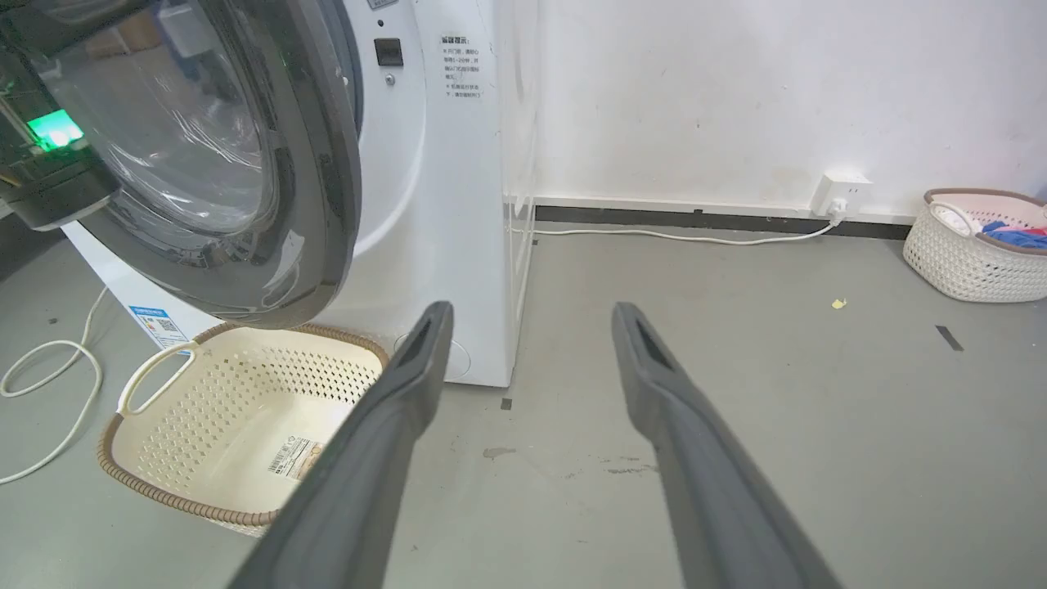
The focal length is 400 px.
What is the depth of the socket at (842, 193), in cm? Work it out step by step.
Actual span: about 11.7 cm
Opposite edges: (815, 193), (871, 195)
Span in the image = sqrt((871 - 815)^2 + (195 - 193)^2) = 56 px
Depth = focal length * actual span / span in the image = 400 * 11.7 / 56 = 83.6 cm
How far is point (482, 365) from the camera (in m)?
0.590
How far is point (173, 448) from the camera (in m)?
0.508
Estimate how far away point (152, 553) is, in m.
0.473
